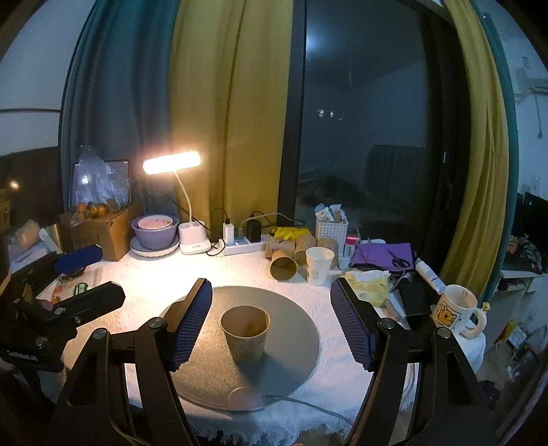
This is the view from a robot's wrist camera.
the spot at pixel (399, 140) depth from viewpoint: 84.5 cm
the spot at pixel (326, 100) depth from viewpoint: 69.7 cm
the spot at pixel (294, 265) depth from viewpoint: 54.9 cm
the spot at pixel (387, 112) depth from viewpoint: 78.0 cm
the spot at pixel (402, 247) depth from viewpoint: 62.0 cm
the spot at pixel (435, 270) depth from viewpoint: 88.2 cm
